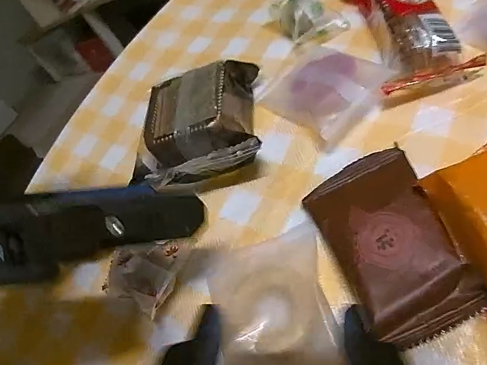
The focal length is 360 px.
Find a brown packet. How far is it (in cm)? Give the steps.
Pixel: (390, 245)
Opposite edges: (345, 276), (442, 223)
Apparent size = √((442 - 345)² + (276 - 223)²) = 111 px
True size ≈ 4.5 cm
Distance = focal length × true size / apparent size = 360 × 4.5 / 111 = 14.6 cm
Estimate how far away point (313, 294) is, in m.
0.15
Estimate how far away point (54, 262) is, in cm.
8.8
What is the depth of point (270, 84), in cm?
21.4
